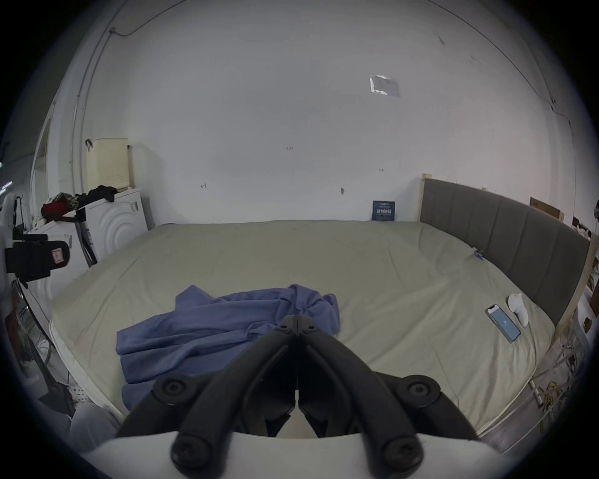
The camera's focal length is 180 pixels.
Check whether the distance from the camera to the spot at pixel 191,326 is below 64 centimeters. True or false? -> True
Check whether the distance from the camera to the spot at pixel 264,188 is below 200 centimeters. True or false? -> True
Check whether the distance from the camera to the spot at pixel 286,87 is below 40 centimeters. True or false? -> False
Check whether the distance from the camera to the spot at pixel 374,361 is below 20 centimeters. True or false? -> False
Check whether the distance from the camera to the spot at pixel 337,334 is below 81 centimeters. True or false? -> True
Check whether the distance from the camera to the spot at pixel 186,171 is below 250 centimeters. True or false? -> True
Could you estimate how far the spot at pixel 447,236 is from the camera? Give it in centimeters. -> ~71.4 centimeters
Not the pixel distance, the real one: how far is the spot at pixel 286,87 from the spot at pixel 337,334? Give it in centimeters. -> ~130.6 centimeters
